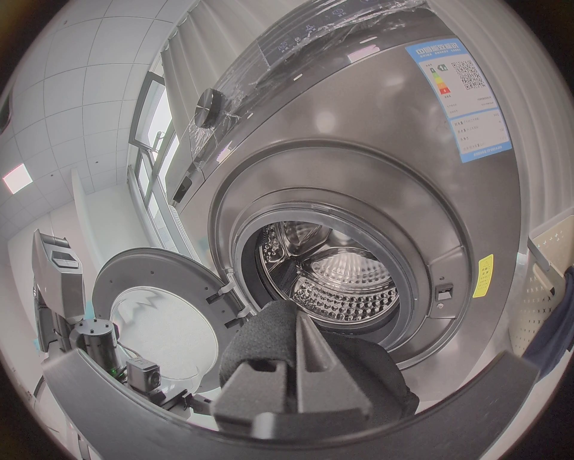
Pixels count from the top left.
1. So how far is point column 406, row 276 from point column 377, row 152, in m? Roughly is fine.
0.13 metres
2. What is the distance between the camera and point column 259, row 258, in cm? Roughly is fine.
36 centimetres
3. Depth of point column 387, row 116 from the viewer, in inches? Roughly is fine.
4 inches
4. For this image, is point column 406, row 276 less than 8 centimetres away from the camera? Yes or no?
no
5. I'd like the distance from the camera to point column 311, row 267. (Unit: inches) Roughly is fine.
24 inches
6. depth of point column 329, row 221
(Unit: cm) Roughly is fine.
16 centimetres
